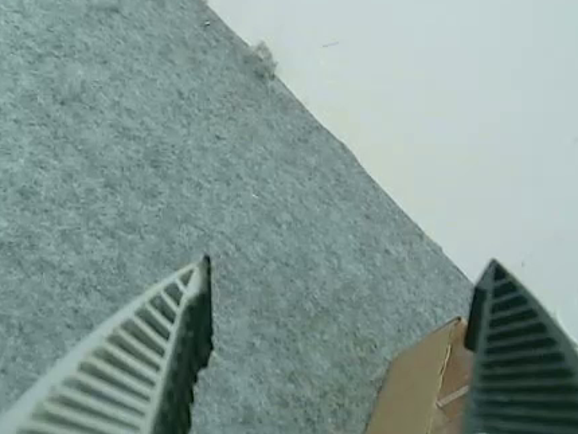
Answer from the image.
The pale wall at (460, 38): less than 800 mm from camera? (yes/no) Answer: yes
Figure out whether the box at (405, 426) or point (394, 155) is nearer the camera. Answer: Looks like the box at (405, 426).
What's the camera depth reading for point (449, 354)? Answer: I'd say 329 mm.
